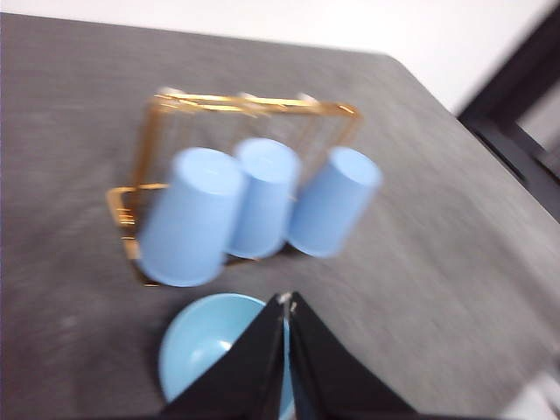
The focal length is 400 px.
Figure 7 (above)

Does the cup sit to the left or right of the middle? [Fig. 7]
Left
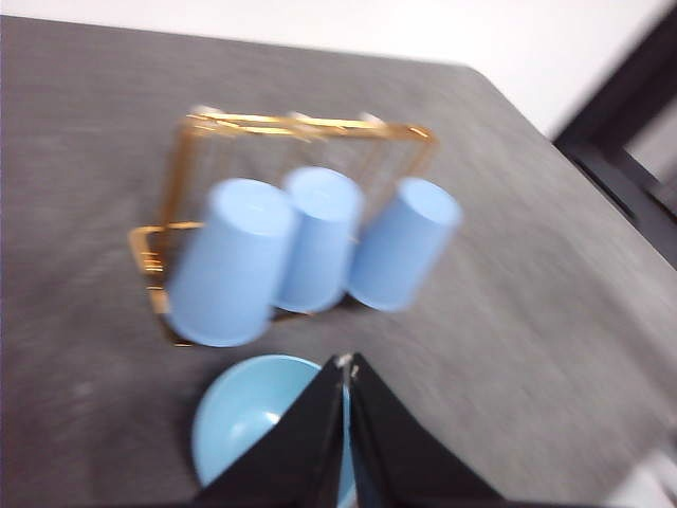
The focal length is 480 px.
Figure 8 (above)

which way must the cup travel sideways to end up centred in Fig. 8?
Right
